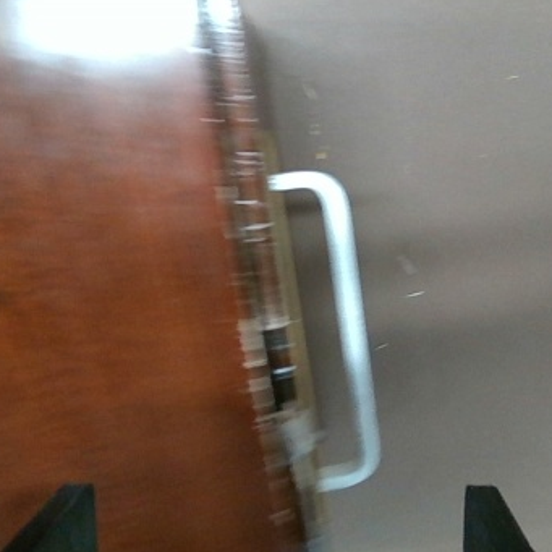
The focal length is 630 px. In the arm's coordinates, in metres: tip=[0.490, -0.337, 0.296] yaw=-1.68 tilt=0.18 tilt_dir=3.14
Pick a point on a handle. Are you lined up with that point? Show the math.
Handle: at (342, 475)
Going straight down, the gripper lands at: (291, 339)
Offset right in the picture ≈ 0.030 m
Offset up in the picture ≈ -0.193 m
Picture right, in the arm's axes = (cos(yaw), sin(yaw)) = (cos(-1.68), sin(-1.68)) = (-0.109, -0.994)
Picture up, in the arm's axes = (-sin(yaw), cos(yaw)) = (0.994, -0.109)
Move = offset right × picture right + offset up × picture up = 0.030 × (-0.109, -0.994) + (-0.193) × (0.994, -0.109) = (-0.195, -0.009) m
Goal = tip + move = (0.490, -0.337) + (-0.195, -0.009) = (0.295, -0.346) m
Length of the move = √((-0.195)² + (-0.009)²) = 0.195 m
Lined up (within 0.02 m)? 0.195 ≥ 0.02, so no
